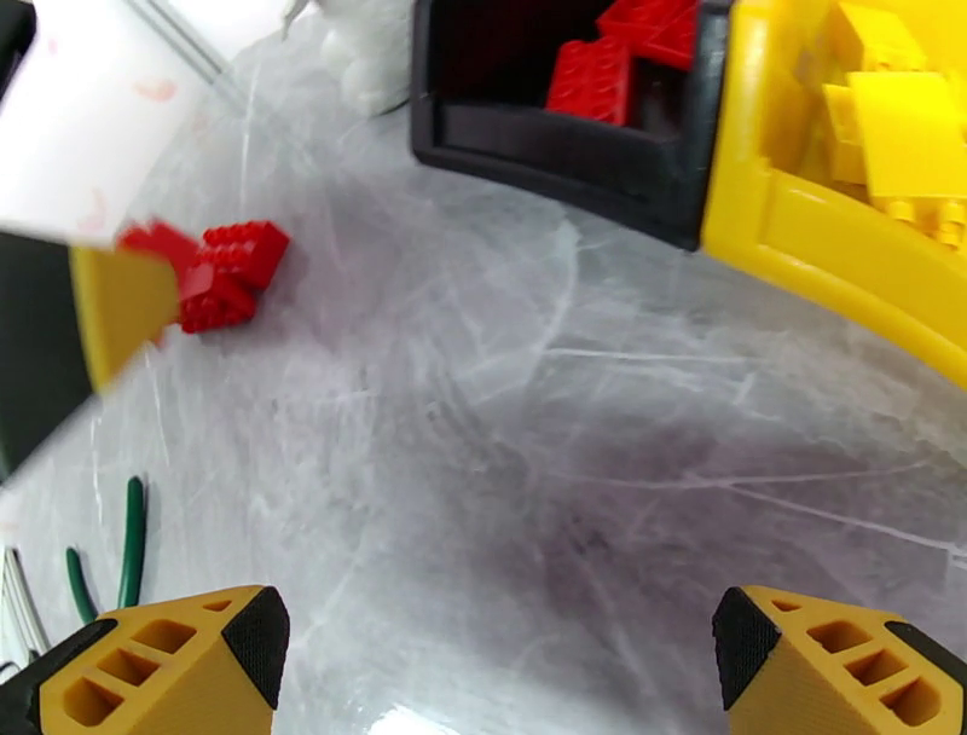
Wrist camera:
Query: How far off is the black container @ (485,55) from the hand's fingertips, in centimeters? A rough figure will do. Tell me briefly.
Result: Distance from the claw tips to the black container @ (485,55) is estimated at 20 centimeters.
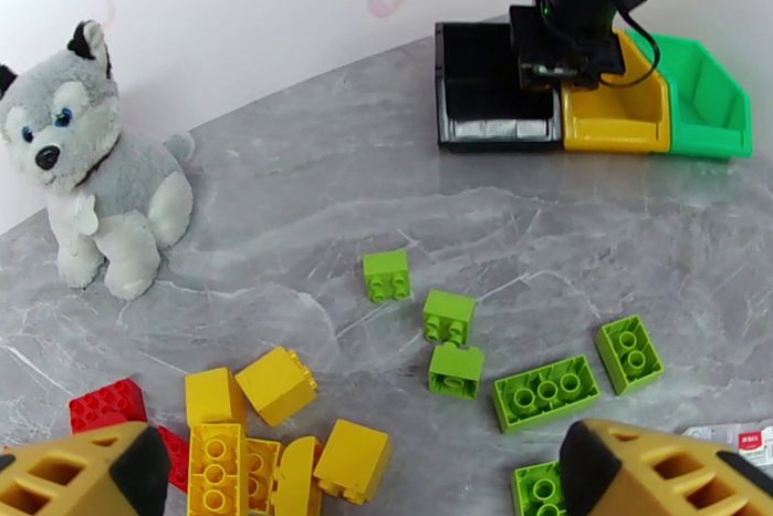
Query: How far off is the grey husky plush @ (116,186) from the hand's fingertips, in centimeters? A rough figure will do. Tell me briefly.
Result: Distance from the claw tips to the grey husky plush @ (116,186) is estimated at 33 centimeters.
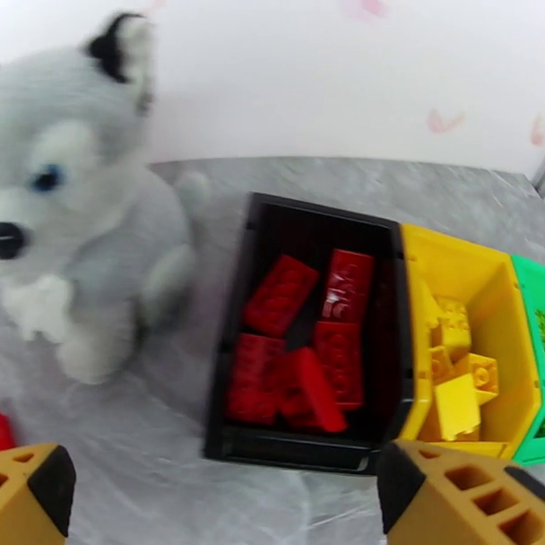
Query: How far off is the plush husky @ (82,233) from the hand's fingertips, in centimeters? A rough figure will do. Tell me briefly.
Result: Distance from the claw tips to the plush husky @ (82,233) is estimated at 12 centimeters.
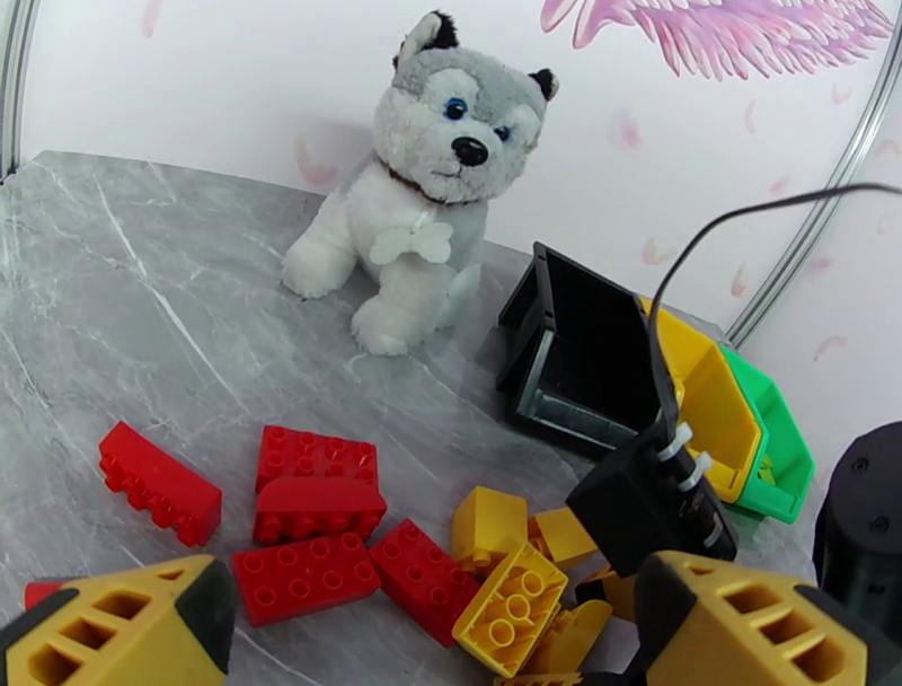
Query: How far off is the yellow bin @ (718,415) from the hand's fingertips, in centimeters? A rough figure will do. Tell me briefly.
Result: Distance from the claw tips to the yellow bin @ (718,415) is estimated at 42 centimeters.
